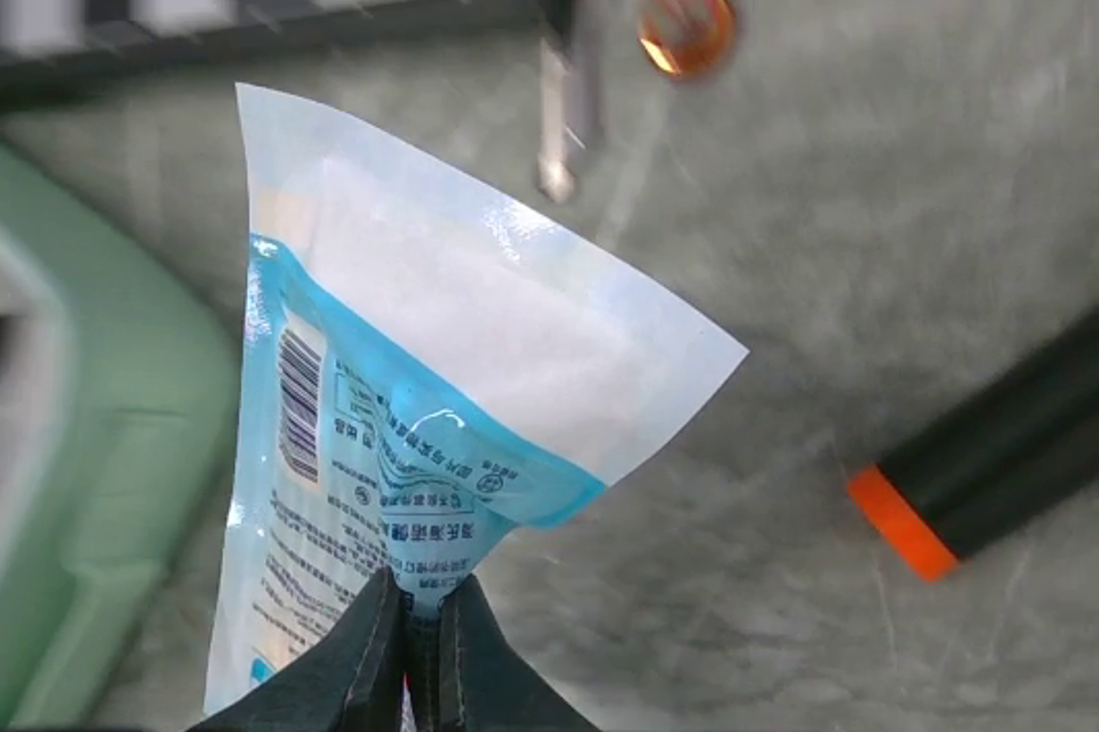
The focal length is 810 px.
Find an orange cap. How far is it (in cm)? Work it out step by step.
Position in the image: (873, 491)
Endpoints: (859, 477), (944, 575)
Size in the image = √((944 - 859)² + (575 - 477)²) = 130 px
True size ≈ 3.1 cm
Depth = focal length × true size / size in the image = 810 × 3.1 / 130 = 19.3 cm
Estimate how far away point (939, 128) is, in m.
0.216
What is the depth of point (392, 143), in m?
0.127
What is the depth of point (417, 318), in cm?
12.5
